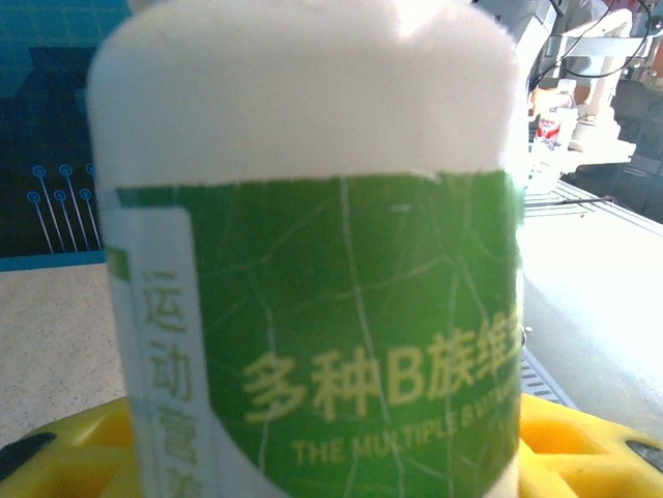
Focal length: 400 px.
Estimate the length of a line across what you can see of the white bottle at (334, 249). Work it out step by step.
Real size ≈ 5.2 cm
Edges: (107, 249), (519, 249)
Size in pixels = 519 − 107 = 412 px
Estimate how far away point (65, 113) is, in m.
0.566
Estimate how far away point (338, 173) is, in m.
0.043
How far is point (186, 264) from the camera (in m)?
0.045
